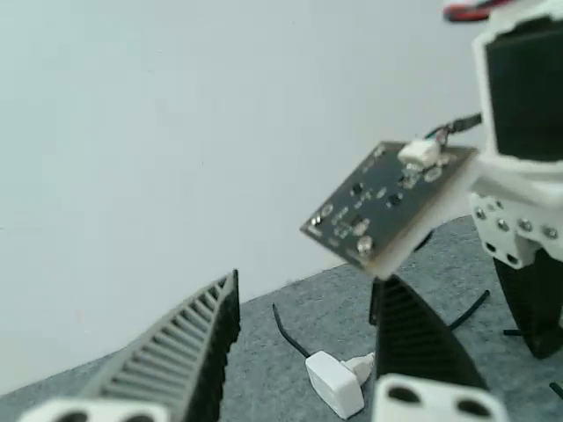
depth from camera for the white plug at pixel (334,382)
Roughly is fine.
11 inches
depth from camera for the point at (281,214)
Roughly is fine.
18 inches
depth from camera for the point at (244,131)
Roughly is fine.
17 inches
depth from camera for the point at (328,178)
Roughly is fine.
19 inches
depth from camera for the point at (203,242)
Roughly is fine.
18 inches
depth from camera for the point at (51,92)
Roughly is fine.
15 inches
